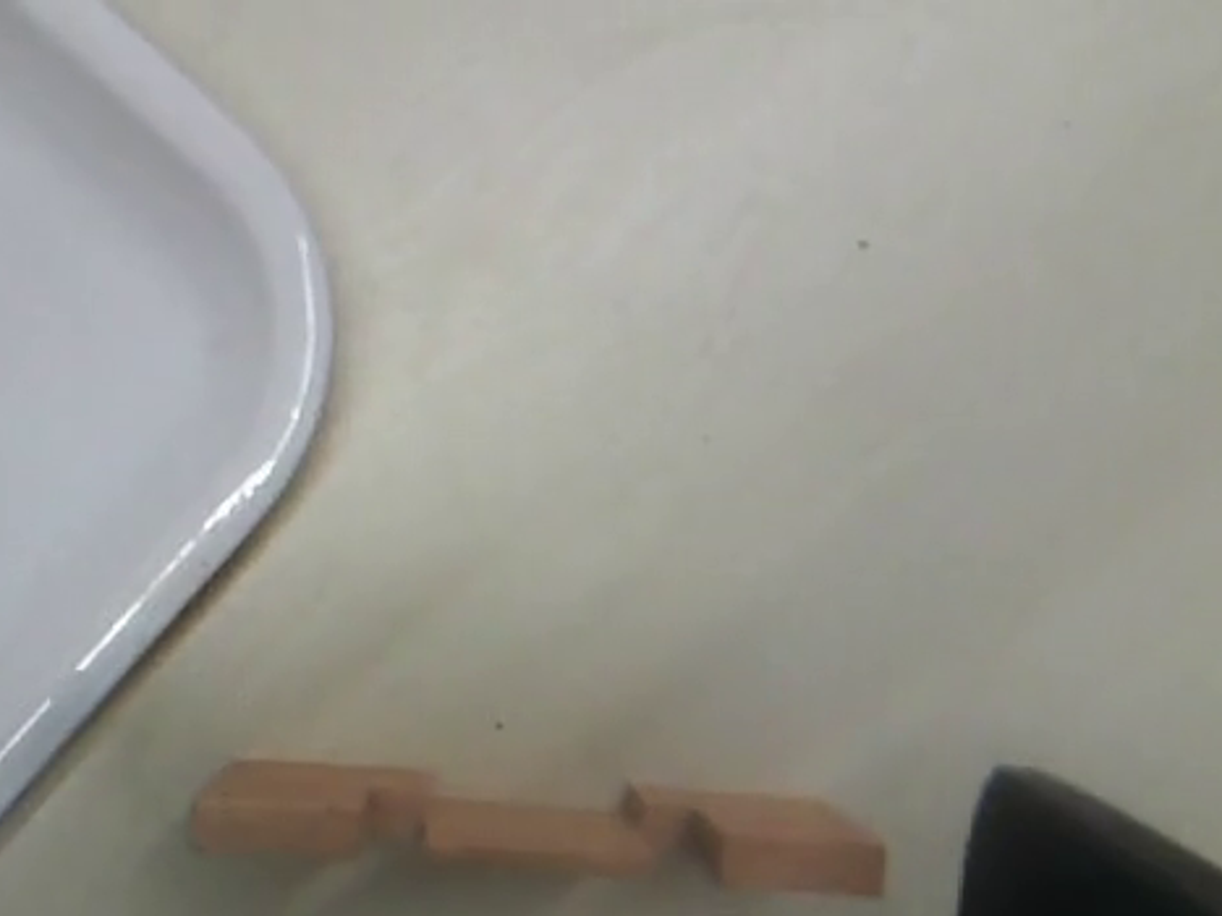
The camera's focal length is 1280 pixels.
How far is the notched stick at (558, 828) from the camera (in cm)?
13.6
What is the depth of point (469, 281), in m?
0.16
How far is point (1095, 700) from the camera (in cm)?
15.9
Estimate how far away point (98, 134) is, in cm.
15.8
